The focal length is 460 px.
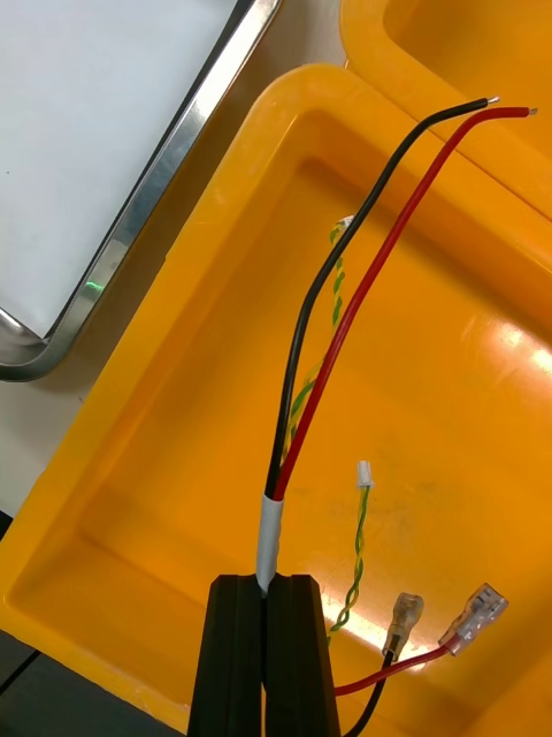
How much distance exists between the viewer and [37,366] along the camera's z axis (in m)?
0.235

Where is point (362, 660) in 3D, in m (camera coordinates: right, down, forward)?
(0.065, 0.197, 0.303)

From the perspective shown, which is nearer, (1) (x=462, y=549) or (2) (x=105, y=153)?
(2) (x=105, y=153)

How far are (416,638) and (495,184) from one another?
0.914 feet

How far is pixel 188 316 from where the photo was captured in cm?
21.4

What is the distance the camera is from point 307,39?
0.216 m

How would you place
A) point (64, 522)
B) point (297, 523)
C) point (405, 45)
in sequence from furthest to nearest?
point (297, 523) > point (64, 522) > point (405, 45)

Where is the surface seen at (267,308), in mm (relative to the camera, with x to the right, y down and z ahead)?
(1, -33, 249)

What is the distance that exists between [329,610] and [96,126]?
317mm

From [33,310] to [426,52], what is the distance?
0.243 meters

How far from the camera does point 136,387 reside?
0.652 ft

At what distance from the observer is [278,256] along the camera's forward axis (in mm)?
242

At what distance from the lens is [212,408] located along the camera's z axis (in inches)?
10.45

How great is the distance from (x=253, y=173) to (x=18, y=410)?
0.206m

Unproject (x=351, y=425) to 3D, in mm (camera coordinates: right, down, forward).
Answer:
(49, 33, 262)

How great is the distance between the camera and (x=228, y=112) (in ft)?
0.745

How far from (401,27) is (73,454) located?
250mm

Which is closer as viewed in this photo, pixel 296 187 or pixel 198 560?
pixel 296 187

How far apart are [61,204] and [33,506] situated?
6.14 inches

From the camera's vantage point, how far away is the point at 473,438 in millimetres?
260

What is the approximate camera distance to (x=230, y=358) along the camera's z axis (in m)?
0.257

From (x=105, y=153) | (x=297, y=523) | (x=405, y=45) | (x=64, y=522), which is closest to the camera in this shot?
(x=405, y=45)

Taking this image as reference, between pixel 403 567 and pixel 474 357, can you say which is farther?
pixel 403 567
